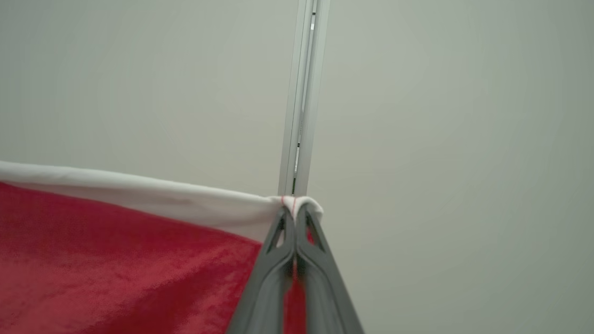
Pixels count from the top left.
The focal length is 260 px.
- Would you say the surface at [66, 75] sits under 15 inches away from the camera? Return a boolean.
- False
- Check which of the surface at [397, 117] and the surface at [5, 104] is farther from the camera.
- The surface at [5, 104]
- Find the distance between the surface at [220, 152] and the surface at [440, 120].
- About 21.2 inches
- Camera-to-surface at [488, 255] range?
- About 23.5 inches
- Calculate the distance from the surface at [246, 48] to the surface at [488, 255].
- About 30.3 inches
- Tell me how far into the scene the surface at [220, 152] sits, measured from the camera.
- About 27.0 inches
